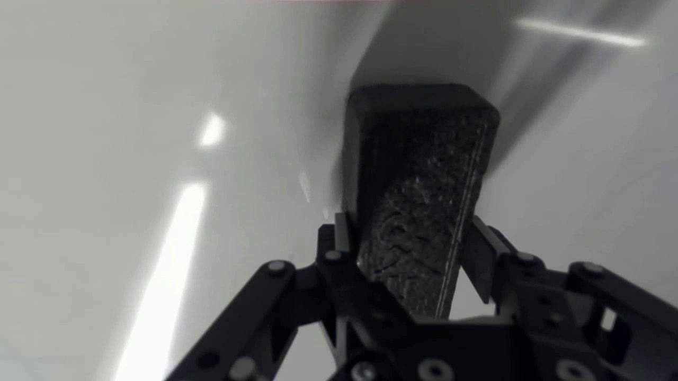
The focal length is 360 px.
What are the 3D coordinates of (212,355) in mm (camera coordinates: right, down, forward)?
(-29, 40, 87)

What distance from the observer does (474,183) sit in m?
0.137

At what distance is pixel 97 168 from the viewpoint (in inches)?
5.64

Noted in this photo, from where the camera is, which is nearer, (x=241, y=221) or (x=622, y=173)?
(x=241, y=221)

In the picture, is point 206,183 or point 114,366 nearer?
point 206,183

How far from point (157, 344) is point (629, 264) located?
0.970 feet

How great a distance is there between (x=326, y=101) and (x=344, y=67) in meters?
0.015

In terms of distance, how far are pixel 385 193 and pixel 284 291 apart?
51 mm

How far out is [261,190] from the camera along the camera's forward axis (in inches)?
6.35

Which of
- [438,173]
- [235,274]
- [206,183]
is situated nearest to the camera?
[438,173]

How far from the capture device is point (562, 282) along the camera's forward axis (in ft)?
0.385

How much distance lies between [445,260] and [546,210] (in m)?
0.087

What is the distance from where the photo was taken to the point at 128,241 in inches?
6.39

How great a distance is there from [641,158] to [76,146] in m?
0.268

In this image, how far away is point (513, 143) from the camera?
0.174 metres

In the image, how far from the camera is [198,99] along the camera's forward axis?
0.137m

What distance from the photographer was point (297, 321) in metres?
0.118

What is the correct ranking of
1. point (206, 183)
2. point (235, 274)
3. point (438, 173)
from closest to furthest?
point (438, 173) < point (206, 183) < point (235, 274)

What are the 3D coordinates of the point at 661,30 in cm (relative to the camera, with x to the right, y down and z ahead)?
(14.3, -7.0, 15.9)

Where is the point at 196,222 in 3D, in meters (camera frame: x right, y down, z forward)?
(-0.062, 0.015, 0.163)

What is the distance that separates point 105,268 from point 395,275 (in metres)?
0.132

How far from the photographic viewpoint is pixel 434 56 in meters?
0.146

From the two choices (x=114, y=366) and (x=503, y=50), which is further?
(x=114, y=366)
